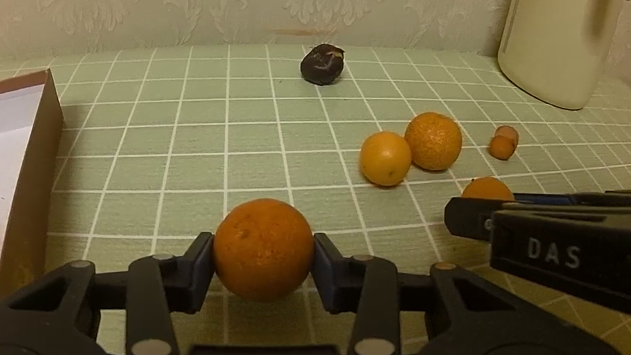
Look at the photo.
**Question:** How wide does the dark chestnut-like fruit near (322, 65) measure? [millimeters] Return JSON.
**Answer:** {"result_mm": 38}

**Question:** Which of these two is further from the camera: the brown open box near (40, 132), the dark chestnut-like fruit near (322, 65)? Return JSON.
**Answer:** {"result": "dark chestnut-like fruit"}

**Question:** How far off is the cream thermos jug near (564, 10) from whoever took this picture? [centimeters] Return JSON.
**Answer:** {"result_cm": 26.9}

